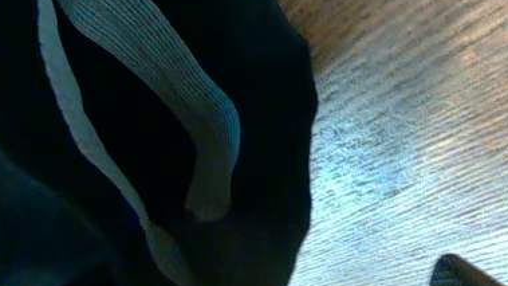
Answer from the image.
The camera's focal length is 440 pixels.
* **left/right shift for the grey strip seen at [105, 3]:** 0.037 meters to the left
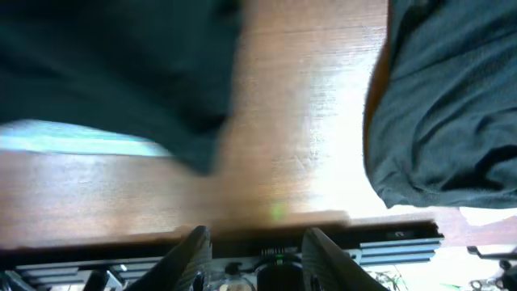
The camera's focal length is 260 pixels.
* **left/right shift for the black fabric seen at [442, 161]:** 0.169 meters to the right
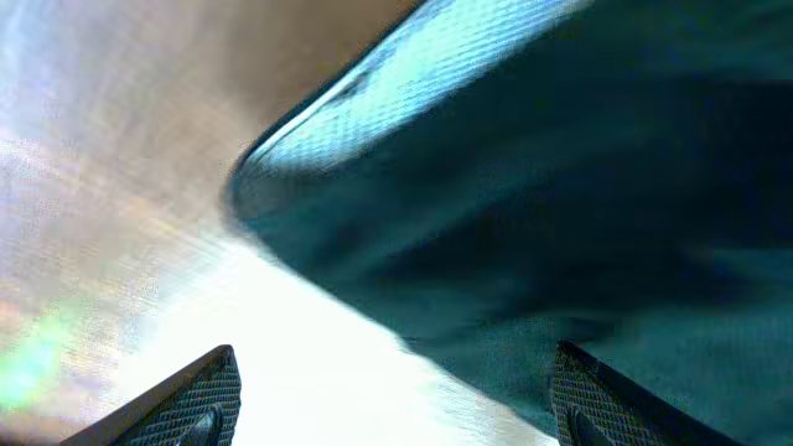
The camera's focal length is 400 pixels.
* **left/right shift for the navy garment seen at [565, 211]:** 0.045 meters to the right
